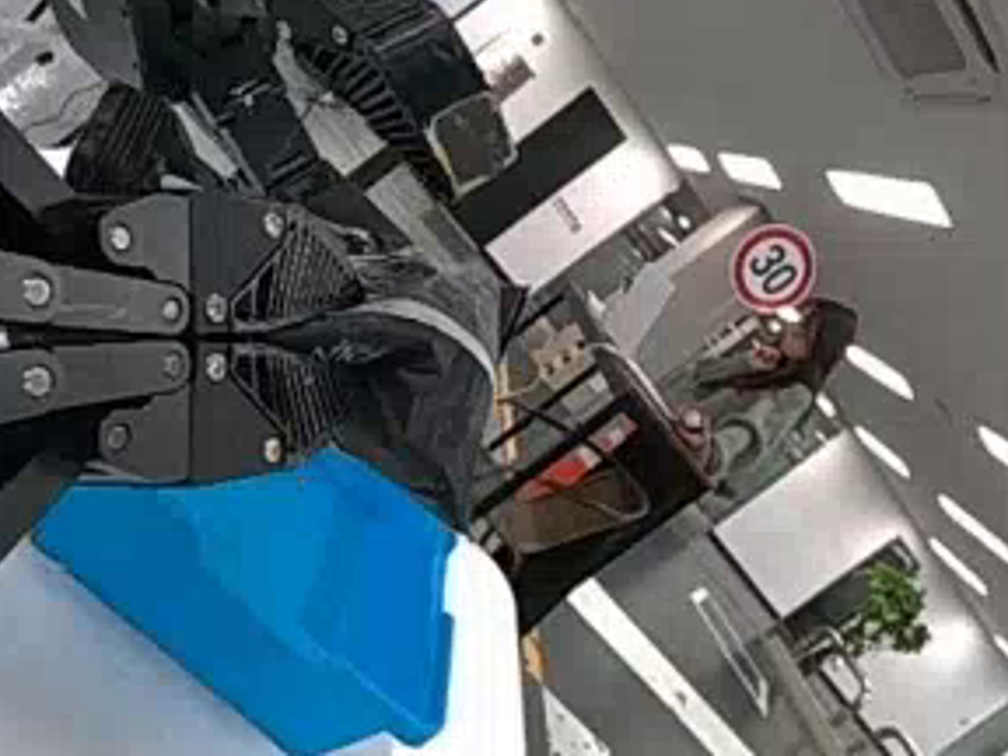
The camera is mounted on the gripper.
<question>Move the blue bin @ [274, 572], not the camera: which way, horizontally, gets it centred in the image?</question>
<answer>Right.</answer>
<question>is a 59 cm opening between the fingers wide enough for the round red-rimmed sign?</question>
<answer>Yes.</answer>
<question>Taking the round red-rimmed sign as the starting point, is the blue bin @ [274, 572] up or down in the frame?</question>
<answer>Down.</answer>
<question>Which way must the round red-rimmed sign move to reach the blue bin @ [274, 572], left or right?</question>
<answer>Left.</answer>
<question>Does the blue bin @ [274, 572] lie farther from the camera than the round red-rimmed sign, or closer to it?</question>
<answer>Closer.</answer>
